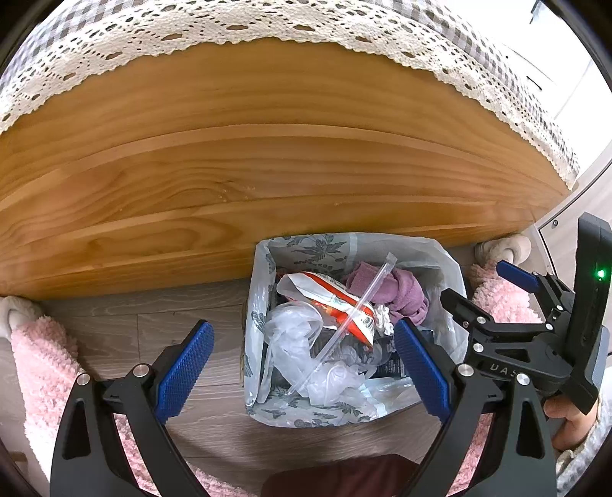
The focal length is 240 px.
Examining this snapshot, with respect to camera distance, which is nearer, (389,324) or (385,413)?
(385,413)

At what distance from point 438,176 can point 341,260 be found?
156 mm

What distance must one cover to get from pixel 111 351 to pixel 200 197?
1.315 ft

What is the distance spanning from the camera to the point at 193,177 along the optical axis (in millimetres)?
152

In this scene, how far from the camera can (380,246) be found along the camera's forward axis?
284 mm

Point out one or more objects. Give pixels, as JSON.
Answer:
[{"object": "grey checked cloth", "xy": [229, 23]}]

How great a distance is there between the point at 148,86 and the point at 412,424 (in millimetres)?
600

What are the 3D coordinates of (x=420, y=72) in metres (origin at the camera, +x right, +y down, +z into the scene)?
(0.074, -0.115, 0.099)

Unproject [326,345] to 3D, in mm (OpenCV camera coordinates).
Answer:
(27, 99, 251)

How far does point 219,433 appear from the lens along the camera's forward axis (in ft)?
1.014

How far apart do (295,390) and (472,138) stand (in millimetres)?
323

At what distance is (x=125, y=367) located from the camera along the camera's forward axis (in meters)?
0.317

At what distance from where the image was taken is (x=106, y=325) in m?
0.335

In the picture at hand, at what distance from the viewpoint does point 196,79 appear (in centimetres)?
8.7

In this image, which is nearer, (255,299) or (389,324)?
(255,299)

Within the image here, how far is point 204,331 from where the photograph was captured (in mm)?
98

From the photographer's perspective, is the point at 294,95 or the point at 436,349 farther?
the point at 294,95

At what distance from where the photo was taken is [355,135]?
0.148m
